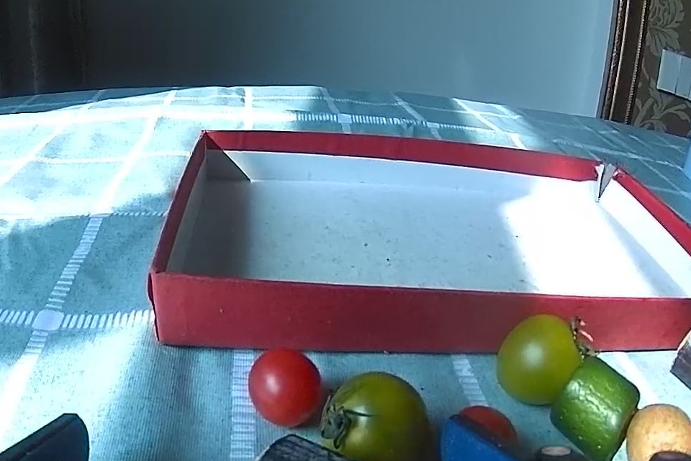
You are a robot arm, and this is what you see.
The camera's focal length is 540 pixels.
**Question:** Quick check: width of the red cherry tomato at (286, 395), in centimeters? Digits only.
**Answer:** 2.7

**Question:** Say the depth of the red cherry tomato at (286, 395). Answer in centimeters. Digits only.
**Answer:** 17.5

